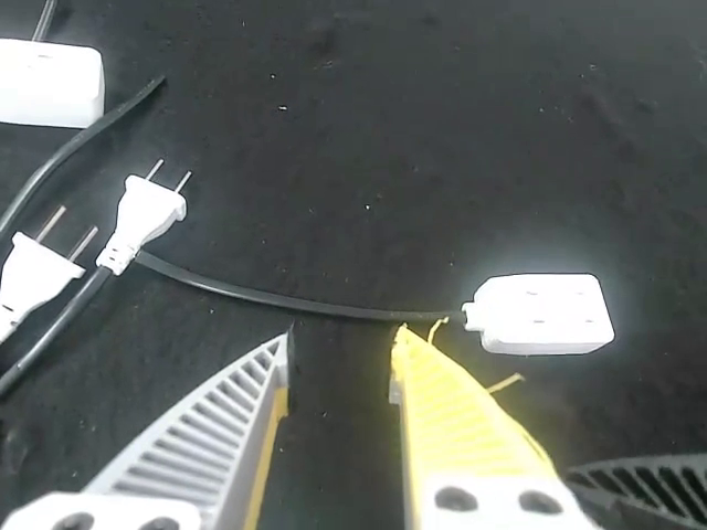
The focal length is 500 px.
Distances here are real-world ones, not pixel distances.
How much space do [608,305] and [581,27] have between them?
7.81 inches

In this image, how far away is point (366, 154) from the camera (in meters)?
0.25

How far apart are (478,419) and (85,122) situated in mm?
206

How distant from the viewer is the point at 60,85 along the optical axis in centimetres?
20.3

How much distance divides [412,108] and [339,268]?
0.348 ft

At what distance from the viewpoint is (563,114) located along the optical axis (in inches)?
11.50

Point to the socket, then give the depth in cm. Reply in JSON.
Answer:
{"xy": [541, 315], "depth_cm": 20.5}

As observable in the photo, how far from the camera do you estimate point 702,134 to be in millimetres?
312

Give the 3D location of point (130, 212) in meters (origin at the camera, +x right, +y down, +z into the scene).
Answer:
(-0.080, -0.017, 0.193)

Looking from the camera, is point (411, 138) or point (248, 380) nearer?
point (248, 380)

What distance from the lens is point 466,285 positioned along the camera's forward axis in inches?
9.00

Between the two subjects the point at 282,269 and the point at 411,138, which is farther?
the point at 411,138

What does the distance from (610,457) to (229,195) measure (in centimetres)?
19.4

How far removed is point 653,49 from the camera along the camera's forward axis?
0.34 m

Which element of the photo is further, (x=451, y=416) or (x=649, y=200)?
(x=649, y=200)

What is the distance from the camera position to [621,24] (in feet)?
1.12

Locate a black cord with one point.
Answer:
(288, 301)

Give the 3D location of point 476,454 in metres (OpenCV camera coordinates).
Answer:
(0.023, 0.033, 0.084)

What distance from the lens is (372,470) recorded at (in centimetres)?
18.6
